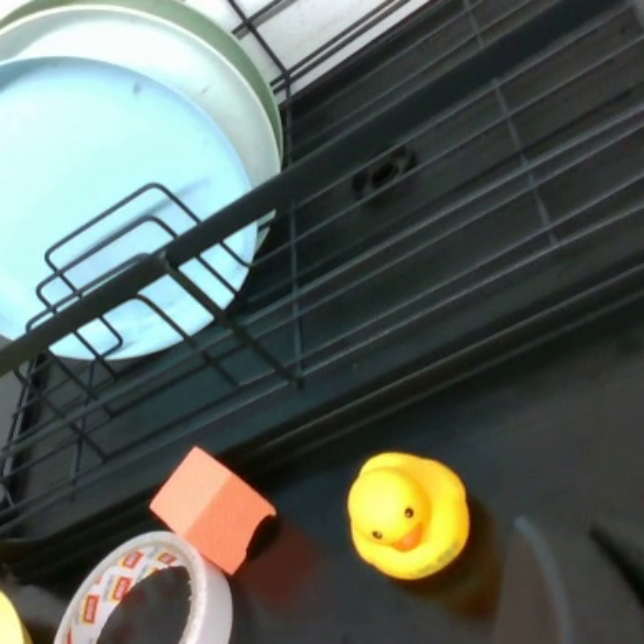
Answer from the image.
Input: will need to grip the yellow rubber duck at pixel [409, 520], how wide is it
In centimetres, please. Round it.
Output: 4 centimetres
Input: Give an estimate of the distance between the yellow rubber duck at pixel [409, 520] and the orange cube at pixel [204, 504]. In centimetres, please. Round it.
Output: 10 centimetres
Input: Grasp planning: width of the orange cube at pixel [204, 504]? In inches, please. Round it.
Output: 2 inches
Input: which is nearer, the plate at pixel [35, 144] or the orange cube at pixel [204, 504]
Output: the orange cube
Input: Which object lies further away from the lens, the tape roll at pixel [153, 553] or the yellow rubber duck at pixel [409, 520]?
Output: the yellow rubber duck
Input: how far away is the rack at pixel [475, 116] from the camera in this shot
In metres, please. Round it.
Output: 0.53 metres
